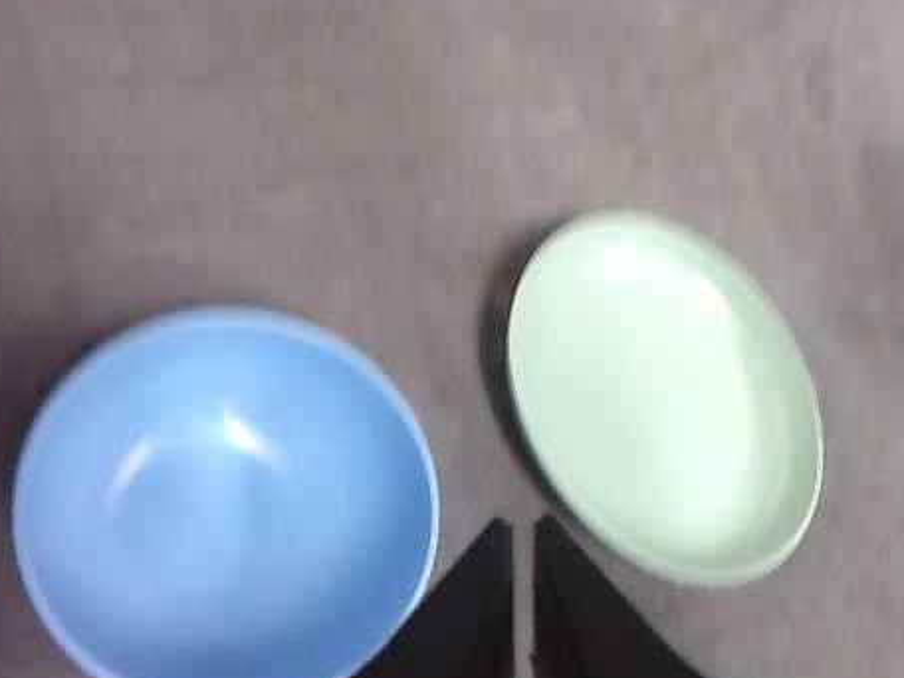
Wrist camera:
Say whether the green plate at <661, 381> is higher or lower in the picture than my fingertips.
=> higher
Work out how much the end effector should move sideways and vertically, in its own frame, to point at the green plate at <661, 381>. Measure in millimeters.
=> right 72, down 124
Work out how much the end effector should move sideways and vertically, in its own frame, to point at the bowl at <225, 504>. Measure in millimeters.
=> left 116, down 114
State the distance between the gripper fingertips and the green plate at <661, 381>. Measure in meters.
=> 0.365
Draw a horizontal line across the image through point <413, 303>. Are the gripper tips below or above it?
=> below
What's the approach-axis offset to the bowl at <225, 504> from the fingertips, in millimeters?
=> 197
